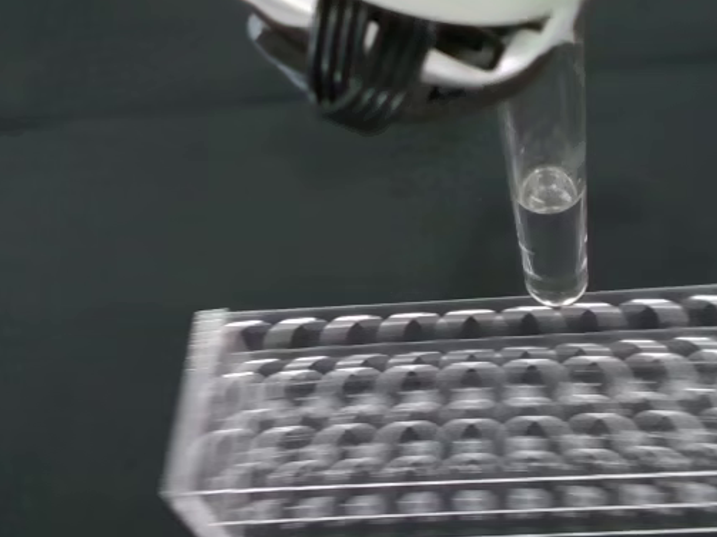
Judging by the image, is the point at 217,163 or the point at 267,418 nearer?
the point at 267,418

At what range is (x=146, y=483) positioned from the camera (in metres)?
0.416

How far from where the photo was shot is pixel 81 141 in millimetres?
551

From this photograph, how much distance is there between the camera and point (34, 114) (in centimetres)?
56.9

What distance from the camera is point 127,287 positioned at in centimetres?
48.2

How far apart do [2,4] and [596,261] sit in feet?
1.510

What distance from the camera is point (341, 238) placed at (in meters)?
0.481

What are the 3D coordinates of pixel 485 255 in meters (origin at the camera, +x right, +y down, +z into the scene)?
(0.068, -0.007, 0.463)

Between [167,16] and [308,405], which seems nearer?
[308,405]

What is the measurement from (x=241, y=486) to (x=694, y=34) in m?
0.381

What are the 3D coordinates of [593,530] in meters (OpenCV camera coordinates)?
(0.102, 0.114, 0.375)

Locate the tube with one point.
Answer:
[548,198]

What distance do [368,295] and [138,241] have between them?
13.8 cm

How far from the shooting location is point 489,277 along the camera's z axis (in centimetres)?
45.5

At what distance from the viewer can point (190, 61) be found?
0.580m

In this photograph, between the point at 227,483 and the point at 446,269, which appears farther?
the point at 446,269

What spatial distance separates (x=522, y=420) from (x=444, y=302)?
0.239 feet

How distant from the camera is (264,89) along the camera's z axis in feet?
1.824
